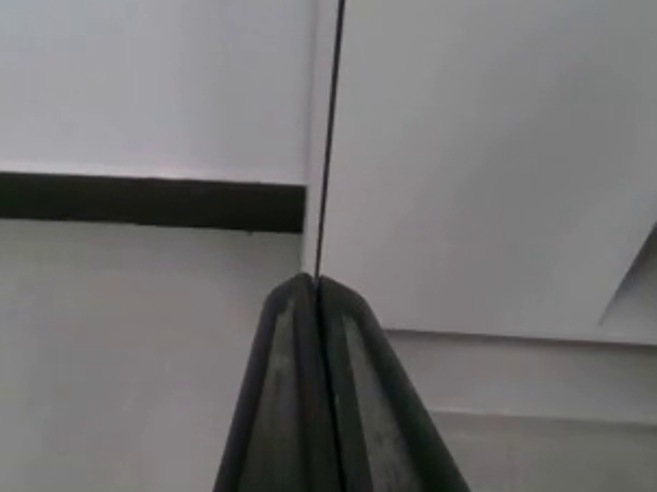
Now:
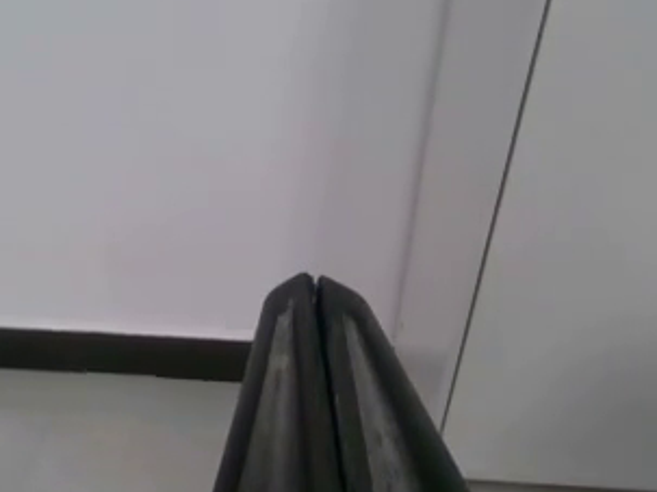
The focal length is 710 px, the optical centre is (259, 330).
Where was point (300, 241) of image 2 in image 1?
[190, 58]
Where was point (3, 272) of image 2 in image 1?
out of view
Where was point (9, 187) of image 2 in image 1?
out of view
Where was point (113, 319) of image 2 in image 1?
out of view
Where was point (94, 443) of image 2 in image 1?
out of view
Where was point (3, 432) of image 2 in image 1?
out of view
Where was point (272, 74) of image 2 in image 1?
out of view
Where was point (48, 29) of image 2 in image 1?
out of view
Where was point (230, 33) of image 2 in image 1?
out of view
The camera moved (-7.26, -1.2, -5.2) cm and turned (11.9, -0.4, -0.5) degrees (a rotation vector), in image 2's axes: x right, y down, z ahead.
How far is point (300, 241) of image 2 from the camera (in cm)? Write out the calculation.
In image 1: (190, 58)
Lens distortion: small
Corrected for the turn = (190, 58) rotated by (-11.9, 0.4, 0.5) degrees = (200, 216)
Shift in x = 200 - 300 = -100 px
Pixels from centre = 200 - 259 = -59 px
Depth = (focal length * move right - pixels from centre * move ahead) / shift = (710 * (-7.26) - (-59) * (-5.2)) / (-100) = (-5154.6 - 306.8) / (-100) = -5461.4 / (-100) = 54.6 cm
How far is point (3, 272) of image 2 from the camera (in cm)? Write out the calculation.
In image 1: out of view, so can't triangulate
Depth ≈ 58.9 cm
